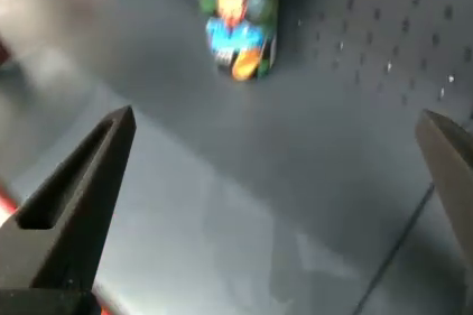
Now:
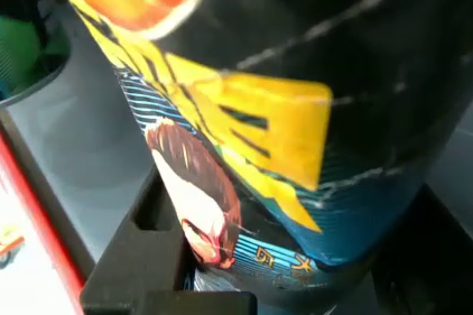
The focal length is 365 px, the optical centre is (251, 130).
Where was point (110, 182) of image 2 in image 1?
[33, 179]
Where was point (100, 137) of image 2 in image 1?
[23, 154]
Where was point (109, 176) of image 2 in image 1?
[32, 176]
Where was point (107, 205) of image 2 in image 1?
[32, 192]
